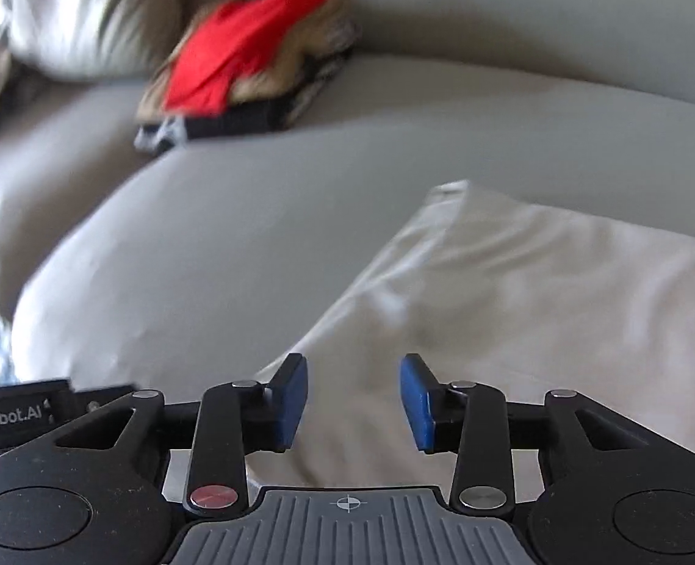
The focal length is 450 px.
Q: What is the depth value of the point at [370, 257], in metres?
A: 0.302 metres
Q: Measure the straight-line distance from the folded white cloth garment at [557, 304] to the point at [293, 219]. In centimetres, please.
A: 20.3 centimetres
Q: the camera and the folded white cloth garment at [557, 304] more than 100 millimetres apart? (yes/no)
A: yes
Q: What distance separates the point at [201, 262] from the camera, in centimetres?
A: 32.7 centimetres
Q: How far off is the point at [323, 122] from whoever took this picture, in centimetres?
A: 45.6 centimetres
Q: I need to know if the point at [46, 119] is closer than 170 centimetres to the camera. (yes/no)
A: yes
